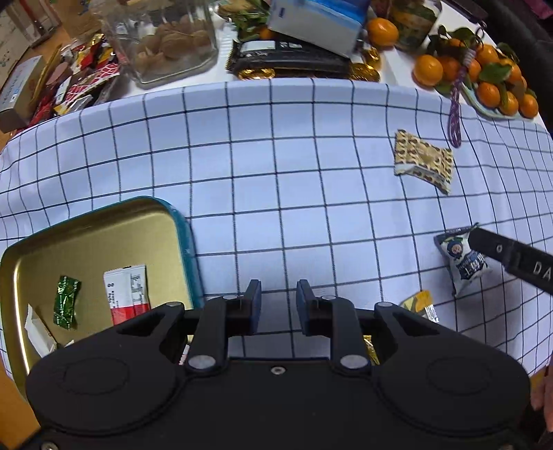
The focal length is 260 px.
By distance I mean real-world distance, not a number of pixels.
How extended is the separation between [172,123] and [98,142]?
0.089 m

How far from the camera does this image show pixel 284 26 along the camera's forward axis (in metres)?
0.230

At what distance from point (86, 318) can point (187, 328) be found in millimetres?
212

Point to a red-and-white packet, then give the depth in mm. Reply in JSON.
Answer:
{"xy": [126, 293], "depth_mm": 202}

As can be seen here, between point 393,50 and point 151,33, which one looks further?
point 393,50

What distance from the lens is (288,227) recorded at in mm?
227

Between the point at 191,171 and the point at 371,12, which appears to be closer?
the point at 191,171

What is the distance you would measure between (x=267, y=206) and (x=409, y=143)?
0.159 meters

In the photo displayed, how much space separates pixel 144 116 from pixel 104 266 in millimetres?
156

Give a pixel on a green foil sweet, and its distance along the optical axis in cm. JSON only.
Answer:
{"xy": [66, 302], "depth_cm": 19.7}

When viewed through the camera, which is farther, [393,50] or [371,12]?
[371,12]

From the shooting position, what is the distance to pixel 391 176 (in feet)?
0.781

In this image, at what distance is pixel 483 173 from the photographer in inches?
9.34

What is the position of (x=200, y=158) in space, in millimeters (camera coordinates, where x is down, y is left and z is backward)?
(-66, 77, -238)

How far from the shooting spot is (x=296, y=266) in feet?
0.717

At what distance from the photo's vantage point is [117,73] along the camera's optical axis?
9.30 inches

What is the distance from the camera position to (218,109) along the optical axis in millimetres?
223

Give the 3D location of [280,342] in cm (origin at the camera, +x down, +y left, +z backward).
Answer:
(9.9, -0.1, -20.3)

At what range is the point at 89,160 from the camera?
220 mm
